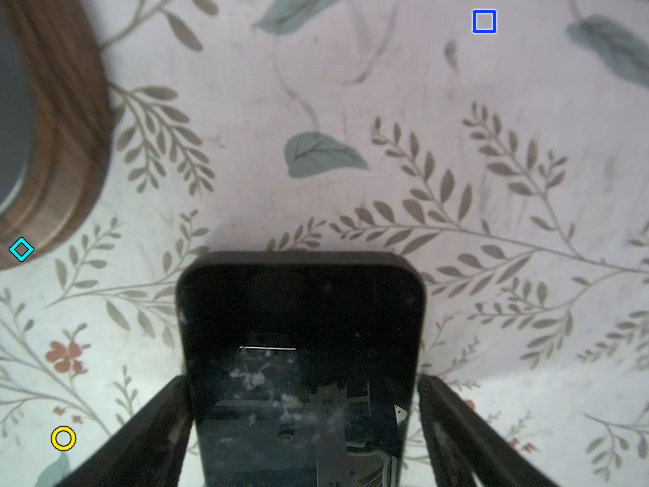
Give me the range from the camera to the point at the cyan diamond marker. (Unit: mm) about 69 millimetres
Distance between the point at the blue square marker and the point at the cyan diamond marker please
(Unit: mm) about 133 millimetres
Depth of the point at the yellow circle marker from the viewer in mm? about 96 millimetres
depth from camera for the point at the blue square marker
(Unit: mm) about 68 millimetres
